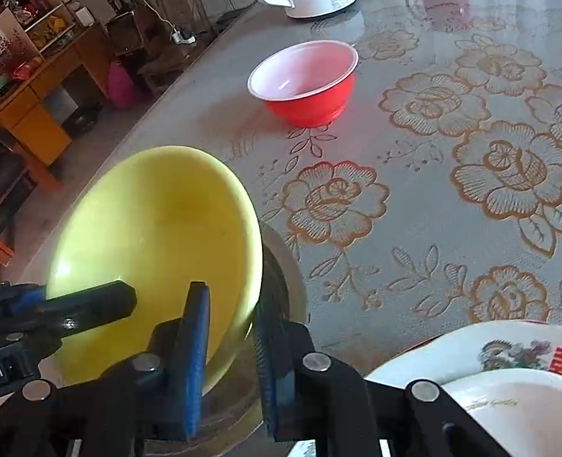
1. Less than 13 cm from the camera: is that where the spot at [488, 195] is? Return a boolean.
False
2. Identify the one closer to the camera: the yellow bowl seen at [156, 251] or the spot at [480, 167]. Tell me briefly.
Going with the yellow bowl seen at [156, 251].
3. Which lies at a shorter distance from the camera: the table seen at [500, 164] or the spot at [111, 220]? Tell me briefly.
It looks like the spot at [111, 220] is nearer.
